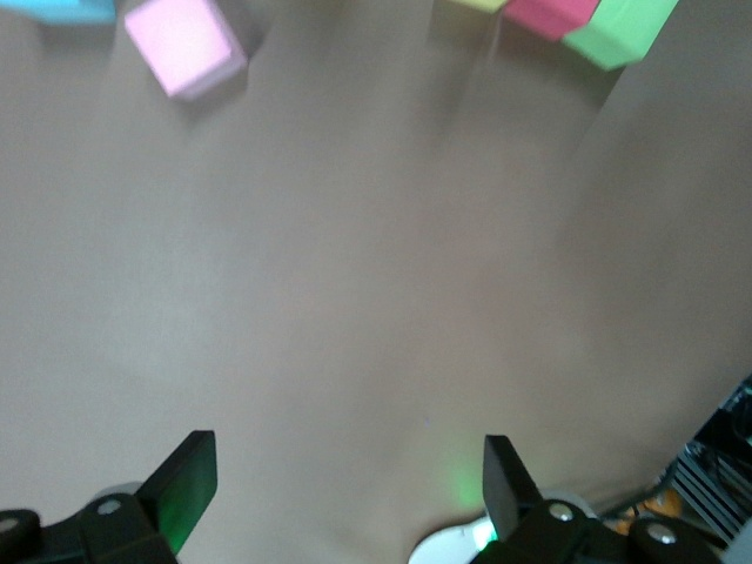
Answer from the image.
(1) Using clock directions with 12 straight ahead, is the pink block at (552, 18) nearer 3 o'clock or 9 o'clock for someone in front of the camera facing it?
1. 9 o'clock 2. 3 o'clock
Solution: 1
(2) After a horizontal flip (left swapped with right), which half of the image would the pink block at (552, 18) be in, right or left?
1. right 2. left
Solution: 2
